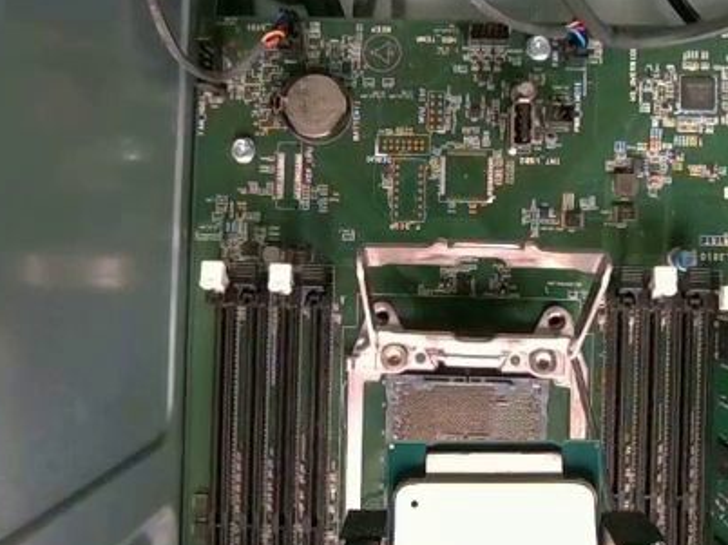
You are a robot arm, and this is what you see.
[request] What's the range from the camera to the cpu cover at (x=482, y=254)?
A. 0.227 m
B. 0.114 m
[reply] A. 0.227 m
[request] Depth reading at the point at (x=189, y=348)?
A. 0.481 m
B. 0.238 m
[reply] B. 0.238 m
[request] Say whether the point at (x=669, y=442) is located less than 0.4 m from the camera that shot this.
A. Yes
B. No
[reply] A. Yes
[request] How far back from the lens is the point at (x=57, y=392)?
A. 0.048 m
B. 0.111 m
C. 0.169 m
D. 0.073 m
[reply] C. 0.169 m
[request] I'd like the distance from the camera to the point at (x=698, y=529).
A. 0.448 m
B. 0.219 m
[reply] B. 0.219 m
